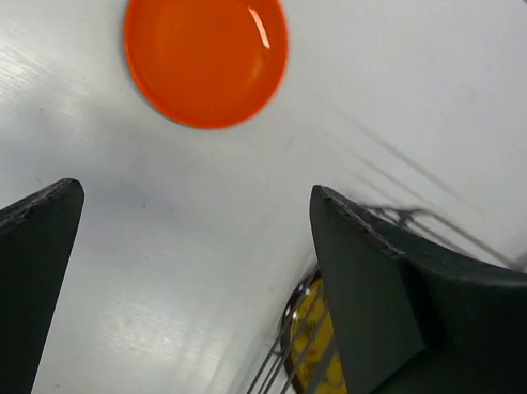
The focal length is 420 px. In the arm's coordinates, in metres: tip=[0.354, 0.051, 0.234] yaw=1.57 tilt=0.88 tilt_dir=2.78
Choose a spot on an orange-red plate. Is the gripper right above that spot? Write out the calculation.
Orange-red plate: pixel (204, 29)
Spot straight below the gripper: (102, 145)
Gap right in the image ≈ 0.090 m
Gap up in the image ≈ 0.103 m
Image right, in the arm's axes = (cos(yaw), sin(yaw)) = (cos(1.57), sin(1.57)) = (0.001, 1.000)
Image up, in the arm's axes = (-sin(yaw), cos(yaw)) = (-1.000, 0.001)
Move = gap right × image right + gap up × image up = 0.090 × (0.001, 1.000) + 0.103 × (-1.000, 0.001) = (-0.103, 0.090) m
Target = tip + move = (0.354, 0.051) + (-0.103, 0.090) = (0.251, 0.141) m
Distance to move = √((-0.103)² + 0.090²) = 0.137 m
Lined up (within 0.02 m)? 0.137 ≥ 0.02, so no
